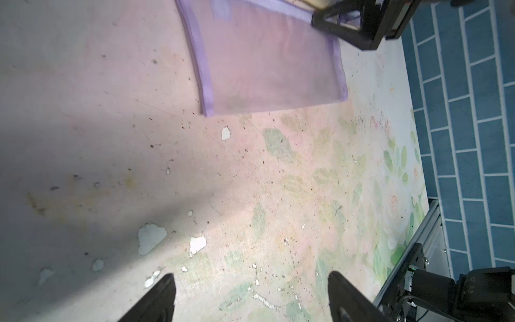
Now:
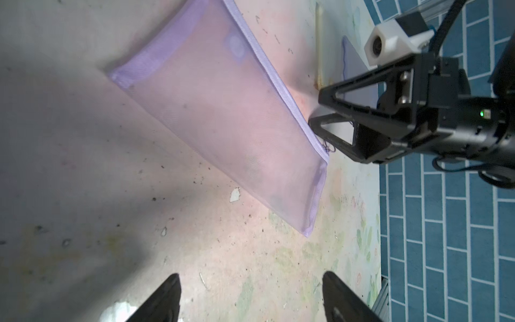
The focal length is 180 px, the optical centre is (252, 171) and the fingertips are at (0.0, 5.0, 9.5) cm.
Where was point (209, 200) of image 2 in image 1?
[201, 141]
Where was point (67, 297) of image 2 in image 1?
[110, 221]
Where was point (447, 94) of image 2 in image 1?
out of view
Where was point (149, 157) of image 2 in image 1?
[137, 112]
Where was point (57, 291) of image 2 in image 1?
[102, 217]
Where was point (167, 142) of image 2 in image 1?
[148, 98]
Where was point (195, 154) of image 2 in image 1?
[177, 103]
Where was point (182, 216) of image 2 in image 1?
[180, 157]
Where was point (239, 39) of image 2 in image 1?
out of view
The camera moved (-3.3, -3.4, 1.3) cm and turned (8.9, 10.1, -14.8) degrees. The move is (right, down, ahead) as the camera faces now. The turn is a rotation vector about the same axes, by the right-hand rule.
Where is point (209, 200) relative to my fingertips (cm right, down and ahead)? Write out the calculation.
In image 1: (201, 141)
Lens distortion: small, but non-square pixels can throw off triangulation
Depth ~ 13.3 cm
Right of the camera ~ -3.1 cm
Down from the camera ~ 2.0 cm
From the fingertips = (right, down, depth) - fingertips = (-3.1, 2.0, 13.3) - (0.0, 5.0, 9.5) = (-3.1, -3.0, 3.8) cm
Between the fingers? no
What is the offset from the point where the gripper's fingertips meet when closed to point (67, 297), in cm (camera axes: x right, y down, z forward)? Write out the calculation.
In image 1: (110, 221)
Lens distortion: small
Without the rotation = (110, 221) rotated by (-8.9, -10.1, 14.8) degrees = (26, 212)
Shift in y = 212 - 297 = -85 px
Pixels from centre = 212 - 171 = 41 px
Depth = (focal length * move down - pixels from centre * move ahead) / shift = (180 * (-3.4) - 41 * 1.3) / (-85) = (-612 - 53.3) / (-85) = -665.3 / (-85) = 7.8 cm
Right of the camera ~ -8.1 cm
Down from the camera ~ 5.1 cm
From the fingertips = (right, down, depth) - fingertips = (-8.1, 5.1, 7.8) - (0.0, 5.0, 9.5) = (-8.1, 0.1, -1.7) cm
Between the fingers? no
